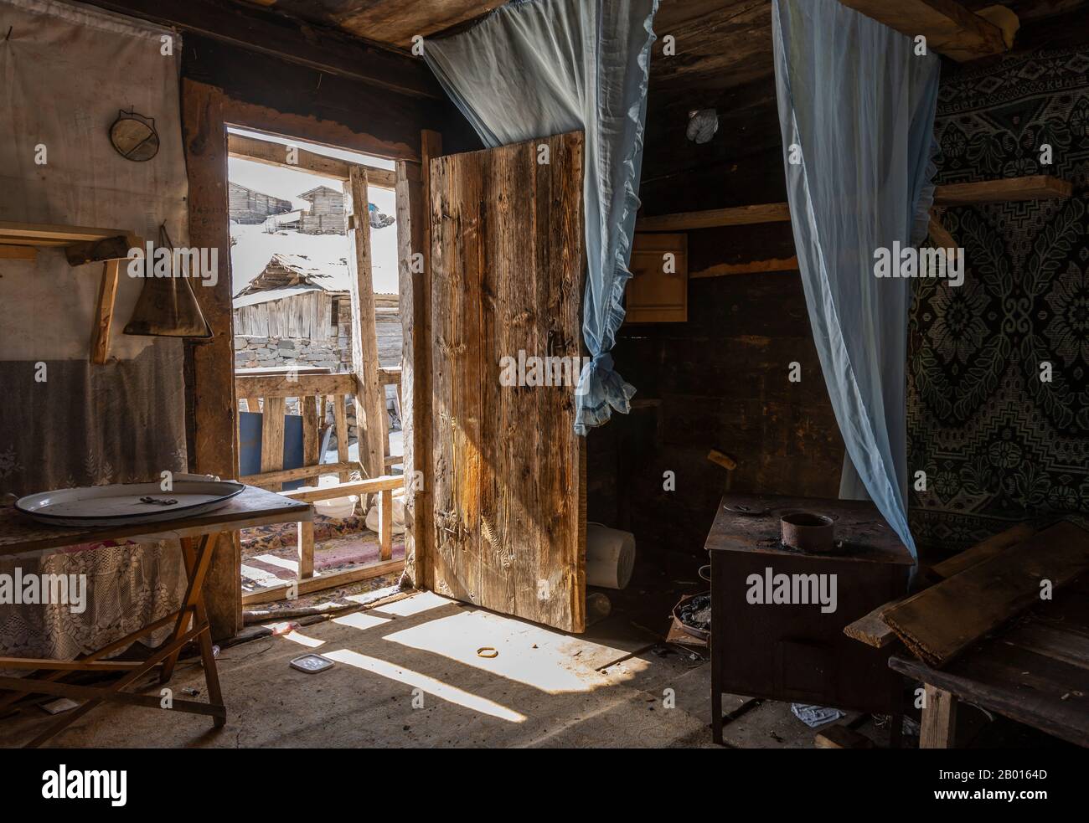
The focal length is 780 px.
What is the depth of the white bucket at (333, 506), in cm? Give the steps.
Endpoints: (313, 506), (358, 499)
Actual size ~ 37.1 cm
Size in the image = sqrt((358 - 313)**2 + (506 - 499)**2) = 46 px
Depth = focal length * actual size / size in the image = 780 * 37.1 / 46 = 629.1 cm
